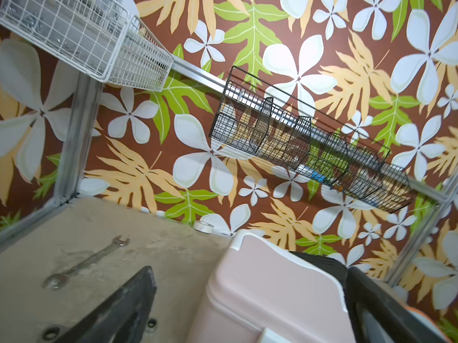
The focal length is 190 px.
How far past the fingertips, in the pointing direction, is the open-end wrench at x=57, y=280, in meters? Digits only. 0.137
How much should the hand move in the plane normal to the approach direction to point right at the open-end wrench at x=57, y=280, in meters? left 0.310; down 0.200
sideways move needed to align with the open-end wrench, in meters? left 0.310
